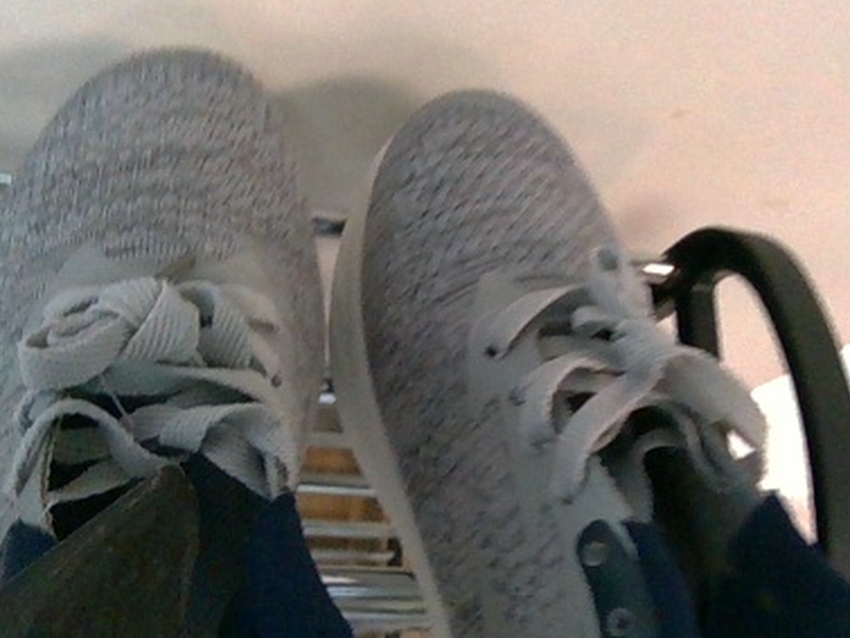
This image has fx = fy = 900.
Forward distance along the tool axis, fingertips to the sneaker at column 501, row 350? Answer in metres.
approximately 0.097 m
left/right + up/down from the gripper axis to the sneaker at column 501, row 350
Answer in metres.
left: 0.002 m, down: 0.042 m
